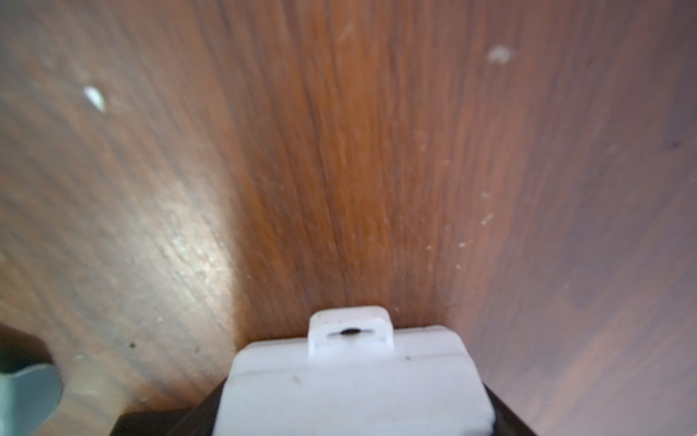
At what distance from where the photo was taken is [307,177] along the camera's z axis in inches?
2.12

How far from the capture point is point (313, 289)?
73 mm

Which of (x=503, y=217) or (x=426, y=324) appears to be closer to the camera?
(x=503, y=217)

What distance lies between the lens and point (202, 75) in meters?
0.042

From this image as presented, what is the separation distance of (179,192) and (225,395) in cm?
5.2

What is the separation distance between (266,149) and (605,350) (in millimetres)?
169

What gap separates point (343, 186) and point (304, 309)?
4.2 centimetres

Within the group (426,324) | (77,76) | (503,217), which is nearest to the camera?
(77,76)

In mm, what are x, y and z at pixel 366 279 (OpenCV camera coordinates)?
(6, 16, 72)

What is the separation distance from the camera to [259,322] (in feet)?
0.261

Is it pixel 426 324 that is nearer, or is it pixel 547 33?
pixel 547 33

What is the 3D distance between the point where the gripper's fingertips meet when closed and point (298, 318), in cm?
3.0

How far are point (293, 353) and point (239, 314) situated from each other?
0.020m

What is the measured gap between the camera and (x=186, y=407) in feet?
0.365

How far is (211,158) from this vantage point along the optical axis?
0.050 metres

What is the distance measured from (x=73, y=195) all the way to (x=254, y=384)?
60 mm

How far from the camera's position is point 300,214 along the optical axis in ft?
0.192

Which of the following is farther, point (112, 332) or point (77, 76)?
point (112, 332)

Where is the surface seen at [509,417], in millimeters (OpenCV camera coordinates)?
(45, 50, 67)

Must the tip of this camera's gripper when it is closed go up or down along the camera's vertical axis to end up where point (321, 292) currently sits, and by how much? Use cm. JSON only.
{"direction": "up", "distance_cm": 3.1}

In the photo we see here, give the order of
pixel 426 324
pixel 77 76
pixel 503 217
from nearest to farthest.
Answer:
pixel 77 76 → pixel 503 217 → pixel 426 324

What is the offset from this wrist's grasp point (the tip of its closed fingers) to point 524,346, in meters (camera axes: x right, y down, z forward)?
(0.077, 0.000, 0.010)

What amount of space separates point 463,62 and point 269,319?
81 millimetres

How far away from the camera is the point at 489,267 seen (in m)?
0.075

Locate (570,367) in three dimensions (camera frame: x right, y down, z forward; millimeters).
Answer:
(114, 69, 124)

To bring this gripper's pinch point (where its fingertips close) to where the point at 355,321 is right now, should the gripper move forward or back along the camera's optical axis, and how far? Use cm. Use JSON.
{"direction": "back", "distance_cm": 2.4}

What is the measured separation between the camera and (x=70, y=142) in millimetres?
46
